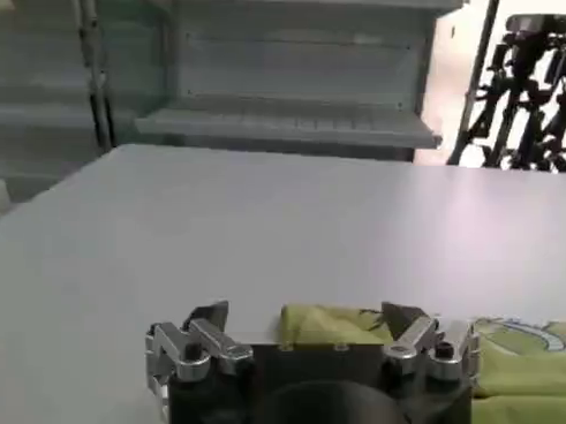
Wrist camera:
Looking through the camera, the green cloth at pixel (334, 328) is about 274mm away.
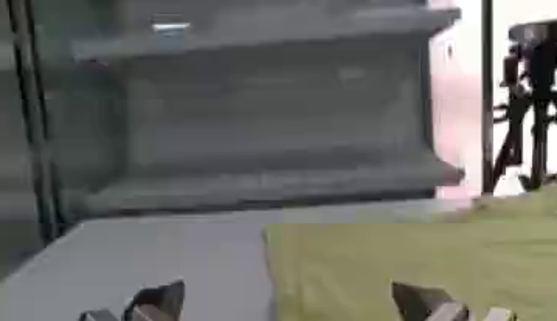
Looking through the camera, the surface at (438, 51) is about 1535mm away.
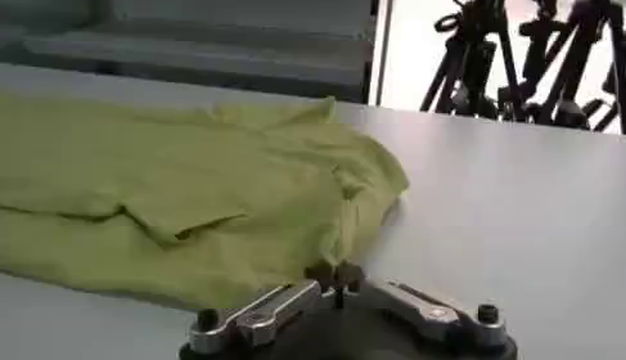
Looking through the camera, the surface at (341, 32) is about 1305mm away.
